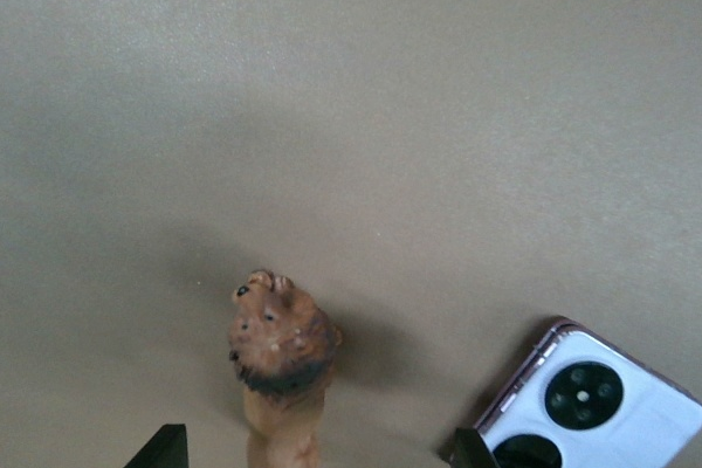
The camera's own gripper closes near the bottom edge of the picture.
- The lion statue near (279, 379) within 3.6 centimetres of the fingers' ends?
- No.
